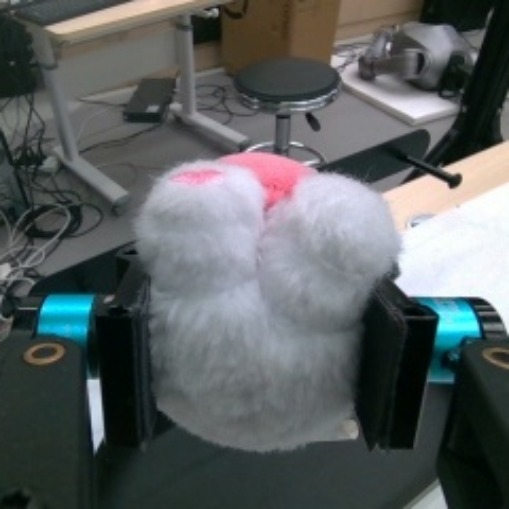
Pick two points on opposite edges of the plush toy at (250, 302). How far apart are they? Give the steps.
Actual span: about 3.9 cm
Endpoints: (149, 302), (367, 302)
Apparent span = 367 - 149 = 218 px
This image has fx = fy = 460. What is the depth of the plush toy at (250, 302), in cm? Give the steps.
Distance = focal length * actual span / apparent span = 460 * 3.9 / 218 = 8.2 cm
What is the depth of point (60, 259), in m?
1.477
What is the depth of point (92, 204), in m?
1.688
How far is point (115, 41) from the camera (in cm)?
172.3
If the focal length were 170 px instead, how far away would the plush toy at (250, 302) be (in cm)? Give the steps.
Distance = focal length * actual span / apparent span = 170 * 3.9 / 218 = 3.0 cm
